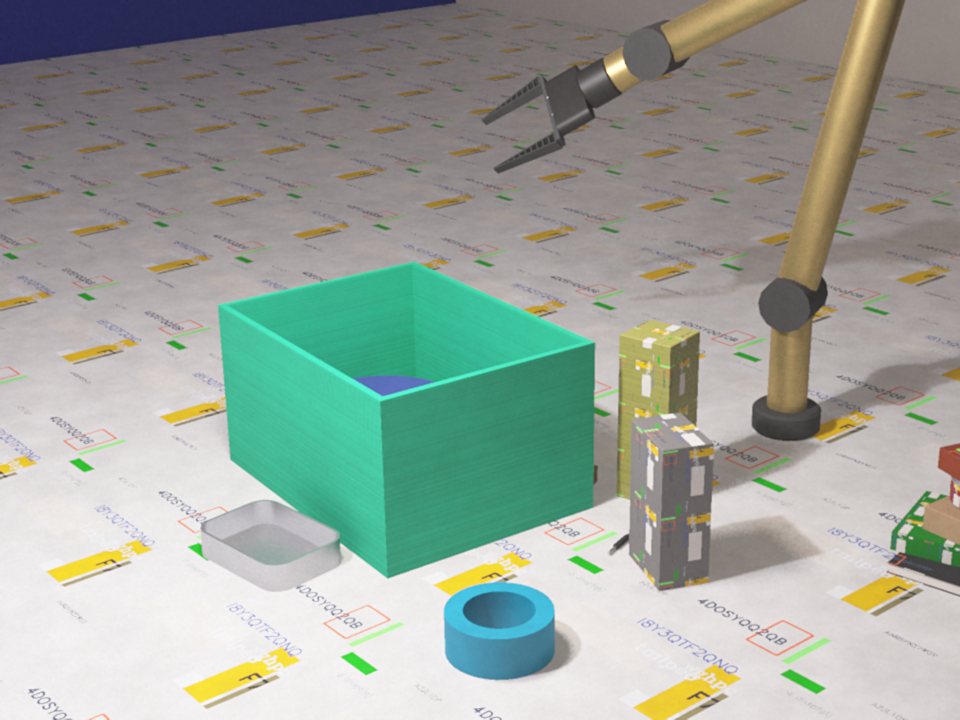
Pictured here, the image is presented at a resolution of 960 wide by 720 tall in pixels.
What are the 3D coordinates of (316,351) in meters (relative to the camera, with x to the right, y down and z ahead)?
(-0.221, -0.011, 2.091)

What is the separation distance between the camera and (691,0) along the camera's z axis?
16.271ft

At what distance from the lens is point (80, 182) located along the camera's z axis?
345.7cm

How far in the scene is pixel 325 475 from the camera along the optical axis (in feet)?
6.038

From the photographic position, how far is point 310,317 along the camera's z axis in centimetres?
207.0

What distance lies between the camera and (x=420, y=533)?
177.4cm

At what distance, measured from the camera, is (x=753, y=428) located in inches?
83.91

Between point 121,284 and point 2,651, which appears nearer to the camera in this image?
point 2,651

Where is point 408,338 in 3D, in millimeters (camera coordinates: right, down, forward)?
(-100, -30, 2174)

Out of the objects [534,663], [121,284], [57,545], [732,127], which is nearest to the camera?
[534,663]

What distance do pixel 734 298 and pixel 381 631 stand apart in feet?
3.934

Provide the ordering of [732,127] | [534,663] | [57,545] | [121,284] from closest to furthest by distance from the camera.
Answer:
[534,663], [57,545], [121,284], [732,127]

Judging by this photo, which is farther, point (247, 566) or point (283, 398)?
point (283, 398)

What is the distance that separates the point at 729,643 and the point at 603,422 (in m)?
0.589

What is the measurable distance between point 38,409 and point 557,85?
881 mm

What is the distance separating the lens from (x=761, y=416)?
6.911 feet

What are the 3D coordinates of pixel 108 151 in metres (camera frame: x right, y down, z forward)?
(-0.894, -0.502, 3.729)

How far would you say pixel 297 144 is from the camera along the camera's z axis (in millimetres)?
3766

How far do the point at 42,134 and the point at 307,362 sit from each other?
2.354 meters

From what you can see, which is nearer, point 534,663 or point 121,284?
point 534,663

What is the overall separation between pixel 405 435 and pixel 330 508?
0.186 m

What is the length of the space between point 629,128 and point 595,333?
1.480m

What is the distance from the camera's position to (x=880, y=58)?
1896 millimetres
